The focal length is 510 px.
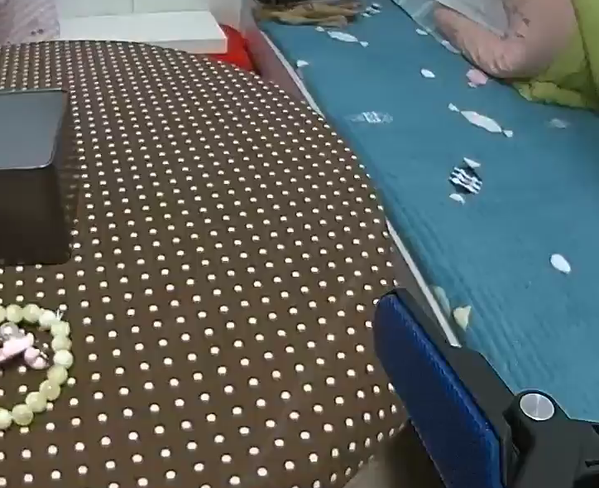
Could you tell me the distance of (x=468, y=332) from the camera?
671 mm

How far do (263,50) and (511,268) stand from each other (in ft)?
3.381

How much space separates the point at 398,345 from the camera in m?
0.107

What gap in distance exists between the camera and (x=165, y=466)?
0.198 metres

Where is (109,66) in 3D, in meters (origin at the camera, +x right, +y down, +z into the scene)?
(-0.191, -0.181, 0.477)

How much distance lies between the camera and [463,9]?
4.698ft

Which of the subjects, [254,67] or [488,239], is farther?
[254,67]

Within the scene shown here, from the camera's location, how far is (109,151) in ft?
1.193

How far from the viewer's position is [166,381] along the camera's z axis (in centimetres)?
23.0

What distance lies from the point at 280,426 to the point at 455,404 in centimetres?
15.2

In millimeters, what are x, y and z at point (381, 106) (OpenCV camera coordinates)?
(194, -299, 1123)

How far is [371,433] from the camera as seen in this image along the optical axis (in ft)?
0.747

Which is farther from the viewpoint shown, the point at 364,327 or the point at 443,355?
the point at 364,327

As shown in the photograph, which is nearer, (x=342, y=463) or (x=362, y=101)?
(x=342, y=463)

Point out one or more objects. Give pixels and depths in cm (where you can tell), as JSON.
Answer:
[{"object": "blue cover", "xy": [541, 208], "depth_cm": 90.4}, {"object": "pale yellow bead bracelet", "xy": [11, 369]}]

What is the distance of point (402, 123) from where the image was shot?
1.076 meters

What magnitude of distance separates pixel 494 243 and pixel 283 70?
777mm

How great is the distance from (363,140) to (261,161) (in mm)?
658
